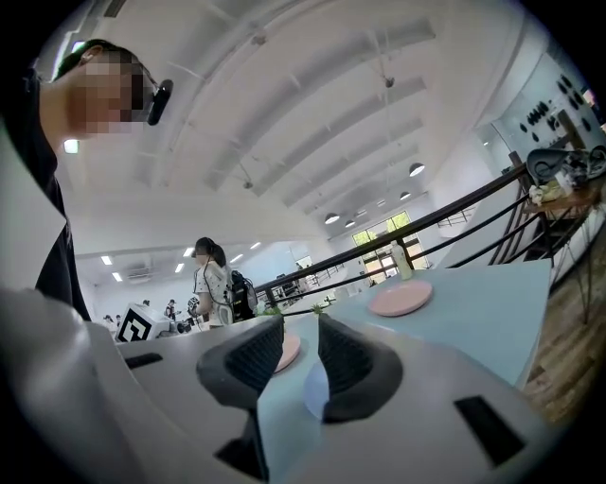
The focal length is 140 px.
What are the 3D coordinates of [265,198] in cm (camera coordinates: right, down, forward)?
(-123.9, -153.0, 451.5)

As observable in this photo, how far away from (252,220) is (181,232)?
186.7cm

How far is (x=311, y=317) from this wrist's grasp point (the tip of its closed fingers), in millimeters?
708

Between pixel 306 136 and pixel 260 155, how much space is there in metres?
1.16

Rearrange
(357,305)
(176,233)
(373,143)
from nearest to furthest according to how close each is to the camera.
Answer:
(357,305), (176,233), (373,143)

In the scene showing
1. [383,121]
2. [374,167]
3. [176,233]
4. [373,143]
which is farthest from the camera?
[374,167]

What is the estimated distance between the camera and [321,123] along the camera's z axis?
264.1 cm

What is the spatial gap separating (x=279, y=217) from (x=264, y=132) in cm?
285.7

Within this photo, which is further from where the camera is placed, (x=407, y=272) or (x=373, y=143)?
(x=373, y=143)

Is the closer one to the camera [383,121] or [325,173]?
[383,121]

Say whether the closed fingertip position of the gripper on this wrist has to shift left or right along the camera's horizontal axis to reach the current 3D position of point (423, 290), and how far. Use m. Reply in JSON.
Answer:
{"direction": "right", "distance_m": 0.450}

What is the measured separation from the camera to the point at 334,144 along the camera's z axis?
333.3cm

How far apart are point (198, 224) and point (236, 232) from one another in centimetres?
89.8

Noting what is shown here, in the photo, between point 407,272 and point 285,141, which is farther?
point 285,141

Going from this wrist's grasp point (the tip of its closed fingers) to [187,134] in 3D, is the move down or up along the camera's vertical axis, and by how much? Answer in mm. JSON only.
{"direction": "up", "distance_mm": 1738}

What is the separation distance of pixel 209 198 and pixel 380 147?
499.4 centimetres

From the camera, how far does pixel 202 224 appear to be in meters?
2.54

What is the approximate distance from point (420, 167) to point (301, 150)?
3352 millimetres

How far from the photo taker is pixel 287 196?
4993 mm

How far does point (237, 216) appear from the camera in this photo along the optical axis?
3.37 m

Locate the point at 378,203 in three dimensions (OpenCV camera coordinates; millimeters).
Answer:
(3484, -1931, 6056)

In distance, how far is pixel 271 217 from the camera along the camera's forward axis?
4460mm

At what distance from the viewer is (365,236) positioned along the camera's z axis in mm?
6747

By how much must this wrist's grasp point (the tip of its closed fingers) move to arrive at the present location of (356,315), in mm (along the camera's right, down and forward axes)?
(230, 241, 438)

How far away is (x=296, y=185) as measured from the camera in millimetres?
4598

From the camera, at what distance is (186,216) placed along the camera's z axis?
2288 mm

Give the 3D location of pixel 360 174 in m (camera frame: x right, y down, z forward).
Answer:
(2.120, -2.635, 4.787)
